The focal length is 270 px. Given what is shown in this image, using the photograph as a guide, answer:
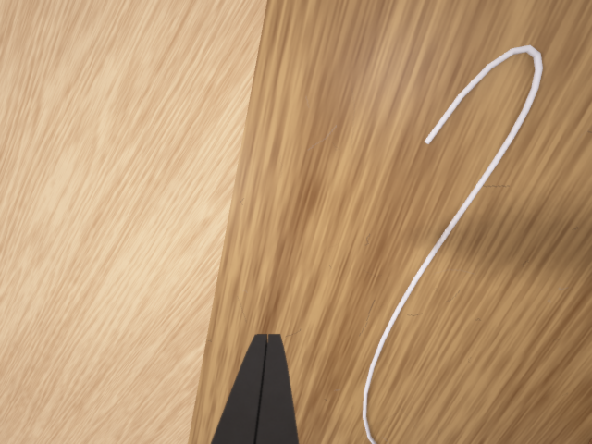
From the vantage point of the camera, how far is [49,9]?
0.533 ft

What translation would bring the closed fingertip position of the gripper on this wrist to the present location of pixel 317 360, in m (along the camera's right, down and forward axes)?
(0.028, 0.069, 0.120)

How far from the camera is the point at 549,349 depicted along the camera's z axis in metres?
0.20

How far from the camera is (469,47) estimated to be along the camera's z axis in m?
0.15

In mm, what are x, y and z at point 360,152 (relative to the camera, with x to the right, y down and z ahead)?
(40, -43, 170)

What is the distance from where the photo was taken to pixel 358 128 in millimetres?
165

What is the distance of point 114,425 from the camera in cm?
27.9

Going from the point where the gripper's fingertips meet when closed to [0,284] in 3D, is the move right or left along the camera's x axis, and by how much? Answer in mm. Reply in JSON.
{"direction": "left", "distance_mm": 241}

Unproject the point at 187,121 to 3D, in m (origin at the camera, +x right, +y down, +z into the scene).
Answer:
(-0.069, -0.064, 0.175)

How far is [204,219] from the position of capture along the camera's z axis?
0.20 meters

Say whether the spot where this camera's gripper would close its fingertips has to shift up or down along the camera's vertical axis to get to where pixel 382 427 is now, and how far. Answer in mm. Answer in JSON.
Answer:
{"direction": "down", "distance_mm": 136}

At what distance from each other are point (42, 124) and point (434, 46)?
0.25 m

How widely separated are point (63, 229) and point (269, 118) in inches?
7.13

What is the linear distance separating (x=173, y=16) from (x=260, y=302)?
193 millimetres

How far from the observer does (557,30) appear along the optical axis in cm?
14.1

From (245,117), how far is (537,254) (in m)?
0.21

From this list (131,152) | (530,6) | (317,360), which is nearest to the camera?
(530,6)

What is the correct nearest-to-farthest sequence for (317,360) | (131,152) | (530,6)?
(530,6)
(131,152)
(317,360)

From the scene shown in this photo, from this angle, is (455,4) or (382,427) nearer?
(455,4)

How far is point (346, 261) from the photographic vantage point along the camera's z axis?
0.636 ft

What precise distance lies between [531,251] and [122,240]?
0.939ft

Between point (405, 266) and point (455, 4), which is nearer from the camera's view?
point (455, 4)

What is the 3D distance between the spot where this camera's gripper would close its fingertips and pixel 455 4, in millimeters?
186

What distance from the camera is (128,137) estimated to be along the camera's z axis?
0.598ft

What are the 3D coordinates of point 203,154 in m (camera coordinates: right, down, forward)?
(-0.061, -0.045, 0.181)

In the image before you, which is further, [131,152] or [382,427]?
[382,427]

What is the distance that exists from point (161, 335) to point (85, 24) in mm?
226
